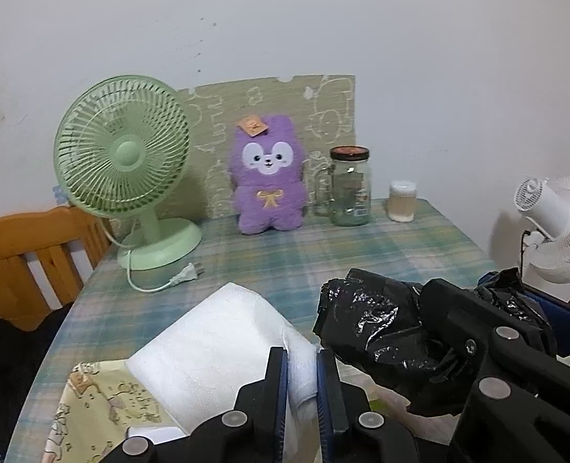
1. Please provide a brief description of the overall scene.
A table with a checked covering stands against a pale wall, holding a green fan, a purple plush toy, a glass jar and a small white-lidded container. In the foreground, black gripper fingers are near a white cloth-like item, with a patterned yellow container at the lower left and crinkled black plastic to the right. Part of a wooden chair is visible at the left.
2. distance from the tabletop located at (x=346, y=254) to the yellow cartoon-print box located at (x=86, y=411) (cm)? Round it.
About 42cm
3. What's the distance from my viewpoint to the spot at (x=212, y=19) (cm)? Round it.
About 50cm
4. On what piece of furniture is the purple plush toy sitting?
On the table.
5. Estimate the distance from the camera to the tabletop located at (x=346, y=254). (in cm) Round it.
About 50cm
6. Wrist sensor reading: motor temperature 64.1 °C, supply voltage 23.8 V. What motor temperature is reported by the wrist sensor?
64.1 °C
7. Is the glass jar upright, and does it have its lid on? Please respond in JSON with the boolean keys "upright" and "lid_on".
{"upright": true, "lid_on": true}
